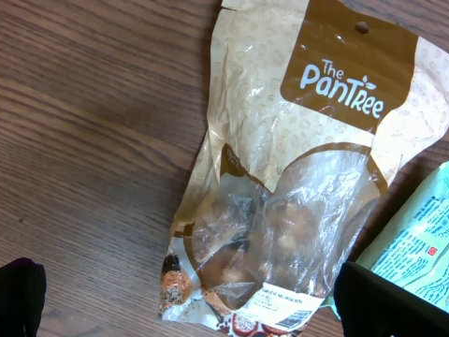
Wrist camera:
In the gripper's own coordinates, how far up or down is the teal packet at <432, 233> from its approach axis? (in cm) Shift 4.4 cm down.
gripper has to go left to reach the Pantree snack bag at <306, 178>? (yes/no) no
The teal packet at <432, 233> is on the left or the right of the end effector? I'm going with right.
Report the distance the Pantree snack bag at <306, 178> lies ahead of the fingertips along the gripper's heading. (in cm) 8.3 cm forward.
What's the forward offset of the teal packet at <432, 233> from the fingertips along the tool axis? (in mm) Roughly 78 mm ahead of the tips.
